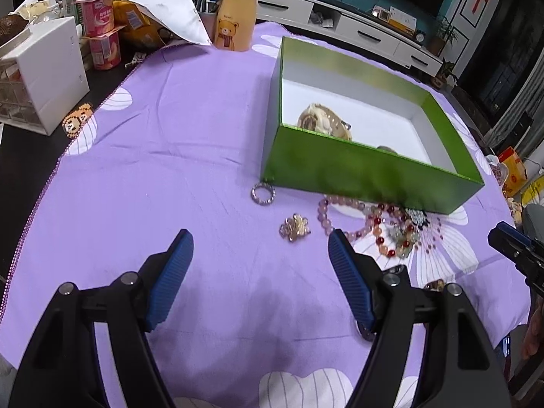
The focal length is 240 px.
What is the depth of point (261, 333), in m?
0.142
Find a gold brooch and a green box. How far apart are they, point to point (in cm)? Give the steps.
Gold brooch: pixel (293, 227), depth: about 19.7 cm
Green box: pixel (367, 164), depth: about 18.9 cm
Difference across the image: about 8.4 cm
Depth difference = 19.7 - 18.9 = 0.8 cm
Distance = sqrt(difference across the image^2 + depth difference^2) = sqrt(8.4^2 + 0.8^2) = 8.4 cm
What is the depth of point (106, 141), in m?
0.213
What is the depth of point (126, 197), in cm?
18.4
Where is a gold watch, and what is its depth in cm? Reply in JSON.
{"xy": [322, 120], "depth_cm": 23.6}
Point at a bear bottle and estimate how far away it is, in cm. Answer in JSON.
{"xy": [235, 16], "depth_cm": 33.6}
